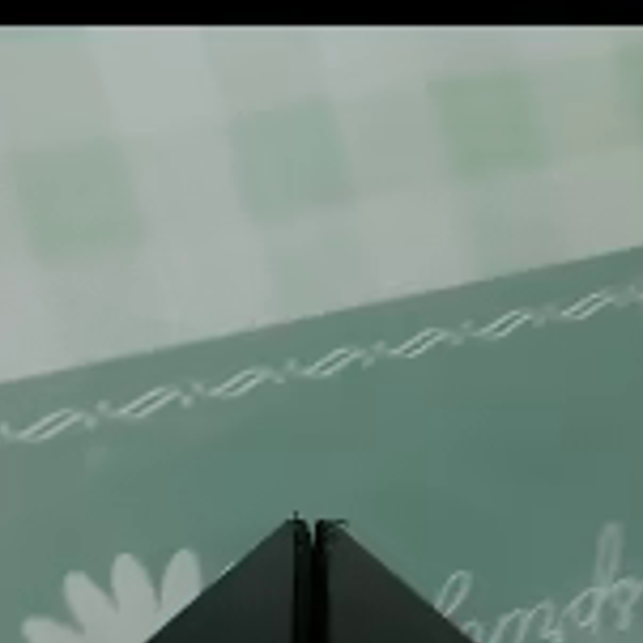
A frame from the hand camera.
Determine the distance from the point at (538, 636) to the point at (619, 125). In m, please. approximately 0.200 m
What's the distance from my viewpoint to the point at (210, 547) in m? approximately 0.366 m
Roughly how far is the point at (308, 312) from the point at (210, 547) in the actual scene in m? approximately 0.092 m
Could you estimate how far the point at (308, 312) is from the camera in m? approximately 0.376 m
